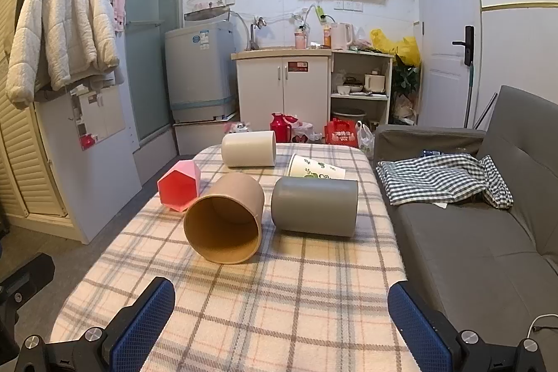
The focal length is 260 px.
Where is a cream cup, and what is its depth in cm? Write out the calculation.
Pixel: (249, 148)
Edges: (221, 150), (276, 148)
Size in the image = √((276 - 221)² + (150 - 148)²) = 55 px
Physical size ≈ 10.8 cm
Depth = focal length · physical size / size in the image = 260 · 10.8 / 55 = 51.1 cm
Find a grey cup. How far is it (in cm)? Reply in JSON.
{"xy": [315, 207], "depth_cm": 29.6}
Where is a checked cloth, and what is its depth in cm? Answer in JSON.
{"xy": [444, 178], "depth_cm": 78.9}
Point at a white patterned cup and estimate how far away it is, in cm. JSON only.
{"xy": [316, 169], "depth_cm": 36.3}
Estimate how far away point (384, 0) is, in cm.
157.8
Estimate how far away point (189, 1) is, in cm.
174.6
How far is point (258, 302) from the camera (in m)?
0.242
